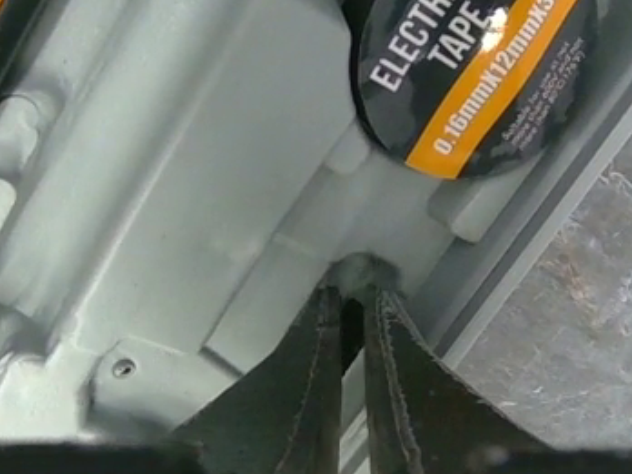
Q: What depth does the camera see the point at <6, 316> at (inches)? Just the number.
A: 5.1
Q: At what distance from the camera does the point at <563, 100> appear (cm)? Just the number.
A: 13.0
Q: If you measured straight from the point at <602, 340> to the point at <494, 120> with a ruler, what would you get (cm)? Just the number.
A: 8.4
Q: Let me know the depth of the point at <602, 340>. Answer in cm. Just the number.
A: 18.6
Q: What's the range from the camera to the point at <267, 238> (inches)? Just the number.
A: 5.1
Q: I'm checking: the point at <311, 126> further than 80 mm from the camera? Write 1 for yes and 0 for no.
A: 1
